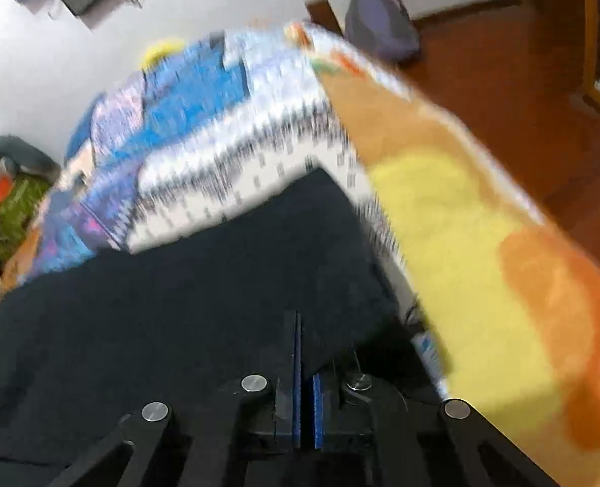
Point <272, 74>: less than 50 centimeters from camera? (Y/N)
Y
Are the camera and point <199, 457> separated by more than 10 centimeters? (Y/N)
N
Which of the two, point <198, 132> or point <73, 236>, is further from the camera?
Point <198, 132>
Point <181, 161> is how far from the camera?
About 33.4 centimeters
Which sits in front relative to the camera, point <342, 112> or point <342, 162>?
Point <342, 162>
how far apart point <198, 132> and point <342, 112>
About 19.4 centimeters
How far is point <181, 161> to point <272, 74>?
About 16.4 centimeters
